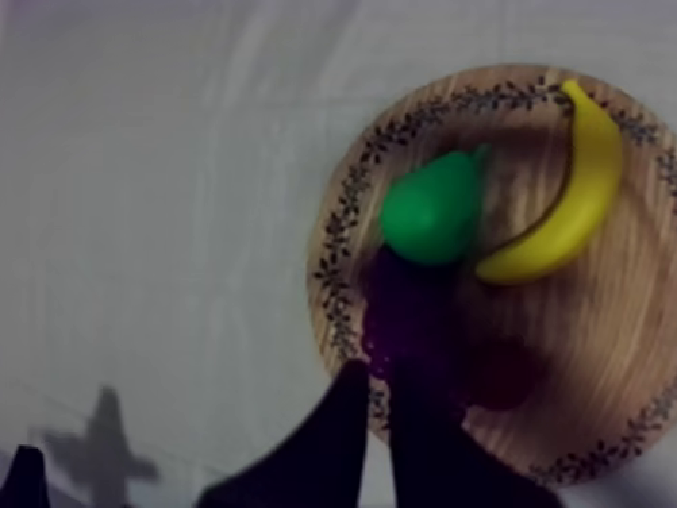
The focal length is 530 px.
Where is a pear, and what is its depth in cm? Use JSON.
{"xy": [433, 210], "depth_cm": 33.6}
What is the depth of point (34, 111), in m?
0.527
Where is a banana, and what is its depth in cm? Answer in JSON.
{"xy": [566, 203], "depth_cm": 32.2}
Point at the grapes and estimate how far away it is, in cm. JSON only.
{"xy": [410, 324], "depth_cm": 33.8}
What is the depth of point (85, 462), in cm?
50.9
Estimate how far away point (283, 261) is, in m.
0.423
